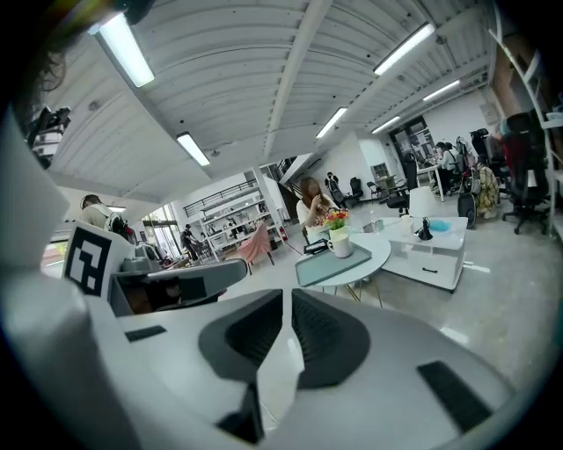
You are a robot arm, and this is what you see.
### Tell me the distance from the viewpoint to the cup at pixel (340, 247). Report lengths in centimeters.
About 56.8 cm from the camera.

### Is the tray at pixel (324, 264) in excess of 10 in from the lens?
yep

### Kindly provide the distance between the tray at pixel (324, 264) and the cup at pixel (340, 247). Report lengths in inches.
Straight line: 4.4 in.

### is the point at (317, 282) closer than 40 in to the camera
yep

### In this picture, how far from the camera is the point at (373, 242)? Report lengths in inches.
About 23.3 in from the camera.

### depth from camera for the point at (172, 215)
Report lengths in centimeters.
Estimated at 459.5 cm.

